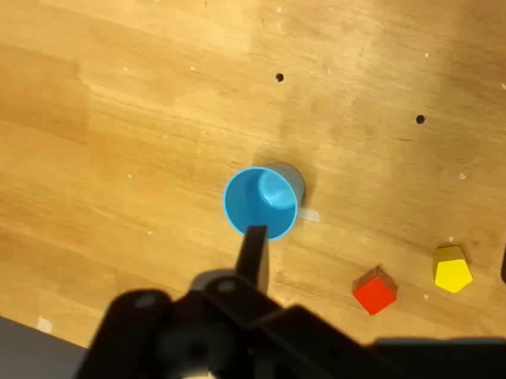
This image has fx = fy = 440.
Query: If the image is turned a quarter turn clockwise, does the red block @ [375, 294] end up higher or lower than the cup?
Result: lower
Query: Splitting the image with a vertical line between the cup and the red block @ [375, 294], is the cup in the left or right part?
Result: left
